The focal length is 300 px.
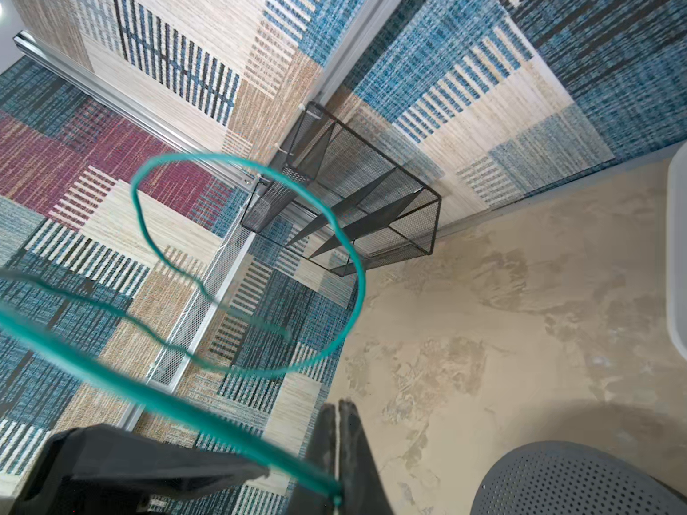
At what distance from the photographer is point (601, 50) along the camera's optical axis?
0.347 m

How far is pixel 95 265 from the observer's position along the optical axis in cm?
63.2

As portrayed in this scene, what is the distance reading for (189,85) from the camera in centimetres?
58.6

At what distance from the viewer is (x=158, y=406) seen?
0.218ft

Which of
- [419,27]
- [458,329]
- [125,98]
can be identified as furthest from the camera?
[125,98]

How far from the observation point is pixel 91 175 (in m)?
0.657

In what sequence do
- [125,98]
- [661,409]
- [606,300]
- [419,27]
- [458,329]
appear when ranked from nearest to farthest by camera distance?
1. [661,409]
2. [606,300]
3. [419,27]
4. [458,329]
5. [125,98]

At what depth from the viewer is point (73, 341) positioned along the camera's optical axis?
59.2 cm

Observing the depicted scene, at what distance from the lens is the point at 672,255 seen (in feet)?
0.903

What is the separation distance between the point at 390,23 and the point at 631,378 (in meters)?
0.473

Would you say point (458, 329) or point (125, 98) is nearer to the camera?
point (458, 329)

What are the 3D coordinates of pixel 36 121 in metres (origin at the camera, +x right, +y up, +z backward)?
(-0.658, 0.273, -0.623)

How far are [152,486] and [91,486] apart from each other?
3.0 centimetres

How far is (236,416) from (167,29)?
0.754 m

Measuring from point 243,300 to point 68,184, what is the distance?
441mm

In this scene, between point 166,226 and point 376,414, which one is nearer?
point 376,414

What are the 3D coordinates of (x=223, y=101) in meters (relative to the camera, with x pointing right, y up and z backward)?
(-0.244, 0.296, -0.596)

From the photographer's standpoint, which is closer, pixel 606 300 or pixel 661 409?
pixel 661 409

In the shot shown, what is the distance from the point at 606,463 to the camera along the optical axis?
0.817ft

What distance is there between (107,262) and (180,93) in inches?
14.79

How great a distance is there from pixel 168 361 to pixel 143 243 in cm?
26.0

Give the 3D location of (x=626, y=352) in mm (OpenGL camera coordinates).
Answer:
(299, -94, -324)

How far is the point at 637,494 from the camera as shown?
8.99 inches
